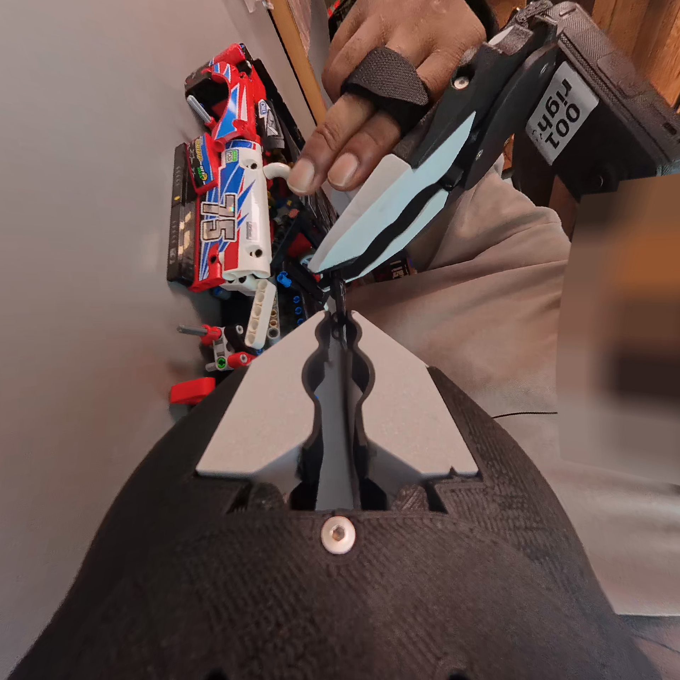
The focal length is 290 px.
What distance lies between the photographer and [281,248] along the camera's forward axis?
16.6 cm

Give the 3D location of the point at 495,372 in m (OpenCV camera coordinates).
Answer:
(0.171, 0.036, 0.314)

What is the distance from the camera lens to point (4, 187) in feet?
0.319

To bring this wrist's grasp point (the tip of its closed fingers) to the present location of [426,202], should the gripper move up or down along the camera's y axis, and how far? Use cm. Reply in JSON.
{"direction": "up", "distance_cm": 6.6}

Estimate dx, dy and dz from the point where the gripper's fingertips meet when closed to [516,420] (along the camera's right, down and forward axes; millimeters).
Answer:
(182, 97, 142)

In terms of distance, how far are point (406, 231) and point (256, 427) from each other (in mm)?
145

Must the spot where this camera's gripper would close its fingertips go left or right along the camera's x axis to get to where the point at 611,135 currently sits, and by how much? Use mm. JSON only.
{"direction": "right", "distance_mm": 129}

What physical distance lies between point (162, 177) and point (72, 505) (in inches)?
6.49

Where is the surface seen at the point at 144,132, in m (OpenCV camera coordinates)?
(-0.110, -0.117, 0.161)

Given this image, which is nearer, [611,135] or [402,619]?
[402,619]

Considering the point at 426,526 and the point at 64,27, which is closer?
the point at 426,526

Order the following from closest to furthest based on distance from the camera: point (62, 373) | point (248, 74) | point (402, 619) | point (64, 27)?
point (402, 619), point (62, 373), point (64, 27), point (248, 74)

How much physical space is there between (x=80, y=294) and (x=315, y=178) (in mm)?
111

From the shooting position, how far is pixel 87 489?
0.099m

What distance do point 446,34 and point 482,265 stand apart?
10.22 inches

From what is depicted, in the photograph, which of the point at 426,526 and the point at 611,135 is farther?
the point at 611,135

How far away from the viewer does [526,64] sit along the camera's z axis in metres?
0.126

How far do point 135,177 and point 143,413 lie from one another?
0.120m

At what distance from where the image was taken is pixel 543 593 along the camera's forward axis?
44mm

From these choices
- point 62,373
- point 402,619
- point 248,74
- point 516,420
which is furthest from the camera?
point 516,420

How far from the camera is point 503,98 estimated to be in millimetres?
131

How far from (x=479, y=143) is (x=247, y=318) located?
160 millimetres

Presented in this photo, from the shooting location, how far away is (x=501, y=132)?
161 mm

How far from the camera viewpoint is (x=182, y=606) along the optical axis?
0.138 ft

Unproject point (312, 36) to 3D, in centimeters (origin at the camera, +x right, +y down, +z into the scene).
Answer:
(-6.6, -73.3, 68.9)

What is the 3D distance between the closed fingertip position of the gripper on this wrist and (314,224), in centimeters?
6.9

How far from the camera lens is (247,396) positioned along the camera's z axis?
0.084 m
